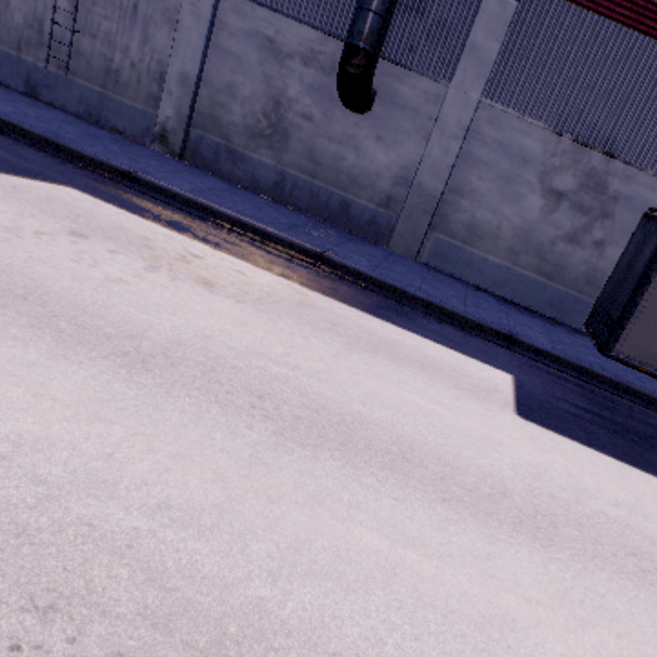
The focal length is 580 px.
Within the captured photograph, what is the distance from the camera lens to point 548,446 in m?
8.78

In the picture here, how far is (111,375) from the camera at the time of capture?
6.60 meters

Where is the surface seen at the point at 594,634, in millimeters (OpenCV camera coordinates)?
(2504, 2875, 4935)

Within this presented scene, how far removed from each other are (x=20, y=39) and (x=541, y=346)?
59.7 ft

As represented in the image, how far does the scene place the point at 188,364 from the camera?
292 inches

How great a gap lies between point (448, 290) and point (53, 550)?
13.3 meters

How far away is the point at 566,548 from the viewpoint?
6.17 metres

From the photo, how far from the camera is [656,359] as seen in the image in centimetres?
1042

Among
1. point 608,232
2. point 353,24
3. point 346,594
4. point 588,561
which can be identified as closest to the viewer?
point 346,594

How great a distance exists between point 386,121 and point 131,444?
48.2ft

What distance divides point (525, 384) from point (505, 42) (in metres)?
10.5

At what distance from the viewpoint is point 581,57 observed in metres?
16.1

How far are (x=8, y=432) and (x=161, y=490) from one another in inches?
53.2

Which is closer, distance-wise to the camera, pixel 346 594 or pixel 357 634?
pixel 357 634

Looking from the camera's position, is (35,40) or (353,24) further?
(35,40)

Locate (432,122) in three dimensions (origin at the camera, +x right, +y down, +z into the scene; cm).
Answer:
(317, -594, 1756)

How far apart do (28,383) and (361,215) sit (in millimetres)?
13950

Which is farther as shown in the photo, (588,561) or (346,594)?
(588,561)

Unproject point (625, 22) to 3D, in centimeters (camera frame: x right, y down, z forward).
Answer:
(806, -815, 1569)

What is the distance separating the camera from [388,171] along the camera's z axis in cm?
1821

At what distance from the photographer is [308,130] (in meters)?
18.5

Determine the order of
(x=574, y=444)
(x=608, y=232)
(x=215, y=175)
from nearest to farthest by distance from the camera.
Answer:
1. (x=574, y=444)
2. (x=608, y=232)
3. (x=215, y=175)

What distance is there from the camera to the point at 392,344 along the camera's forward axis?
10.8 metres
